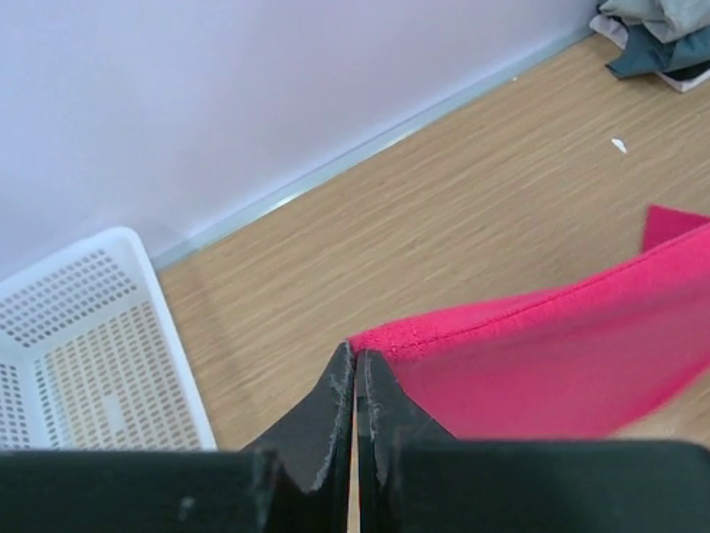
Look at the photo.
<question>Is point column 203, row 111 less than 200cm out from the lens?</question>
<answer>Yep</answer>
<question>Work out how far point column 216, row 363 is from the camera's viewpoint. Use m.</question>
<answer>0.697m</answer>
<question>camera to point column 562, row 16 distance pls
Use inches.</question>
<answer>33.9in</answer>
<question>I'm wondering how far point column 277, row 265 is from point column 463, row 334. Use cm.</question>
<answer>61.5cm</answer>
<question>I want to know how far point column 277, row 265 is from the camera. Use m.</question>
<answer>0.755m</answer>
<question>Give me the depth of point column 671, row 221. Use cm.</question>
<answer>68.1cm</answer>
